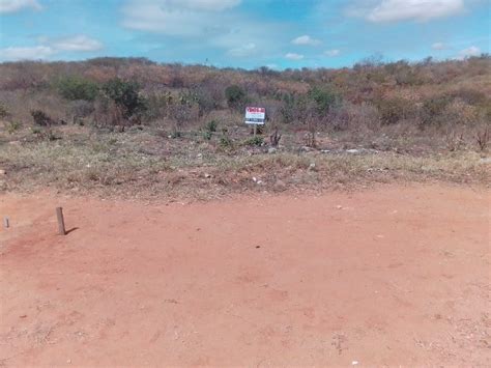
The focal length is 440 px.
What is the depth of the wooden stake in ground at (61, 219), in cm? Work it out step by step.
Edge pixels: (58, 206), (63, 235)
Actual size ≈ 30.0 cm
Apparent size = √((63 - 58)² + (235 - 206)²) = 29 px
Depth = focal length · actual size / apparent size = 440 · 30.0 / 29 = 455.2 cm
